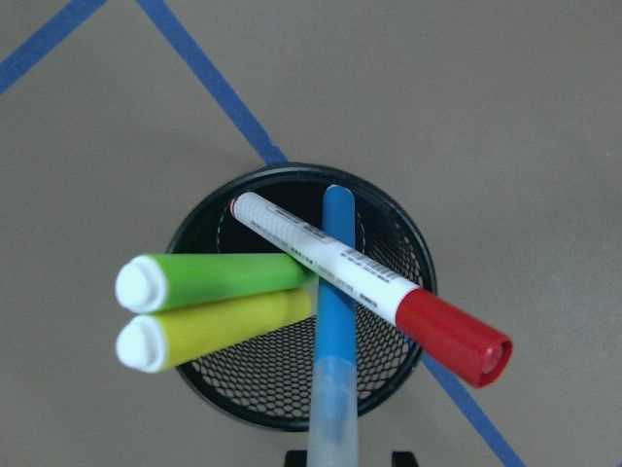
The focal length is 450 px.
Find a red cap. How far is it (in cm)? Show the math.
Location: (463, 342)
Edge pixels: (438, 360), (465, 313)
Span in the image = √((465 − 438)² + (360 − 313)²) = 54 px
Physical span ≈ 1.5 cm
Depth = focal length × physical span / span in the image = 450 × 1.5 / 54 = 12.5 cm
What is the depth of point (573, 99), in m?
0.230
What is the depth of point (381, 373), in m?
0.156
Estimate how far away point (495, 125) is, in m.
0.230
